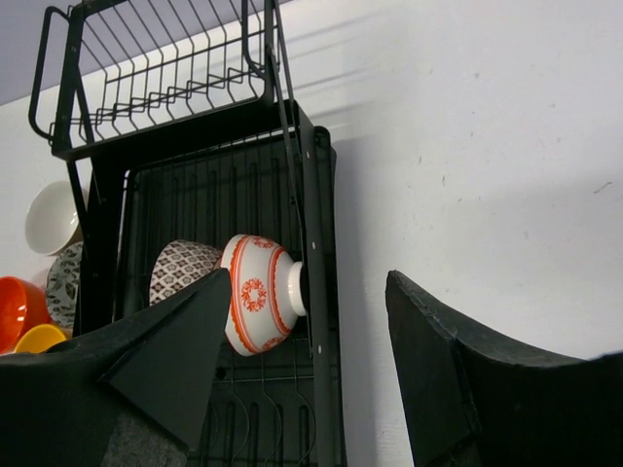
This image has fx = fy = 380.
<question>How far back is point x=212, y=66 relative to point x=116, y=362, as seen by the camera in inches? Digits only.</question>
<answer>20.1</answer>
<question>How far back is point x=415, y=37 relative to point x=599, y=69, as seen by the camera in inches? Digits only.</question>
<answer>3.3</answer>
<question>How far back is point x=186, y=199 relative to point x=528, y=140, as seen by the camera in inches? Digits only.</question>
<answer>3.9</answer>
